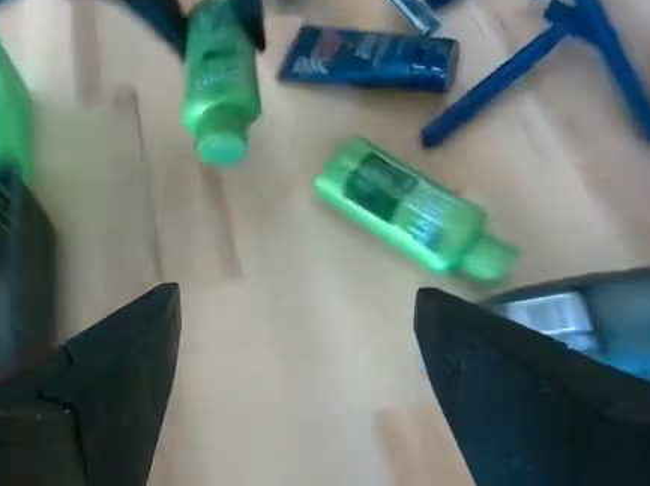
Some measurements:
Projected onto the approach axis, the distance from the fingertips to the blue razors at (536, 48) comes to 20 cm.
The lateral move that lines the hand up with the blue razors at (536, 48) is 15 cm right.
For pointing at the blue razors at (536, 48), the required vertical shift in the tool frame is up.
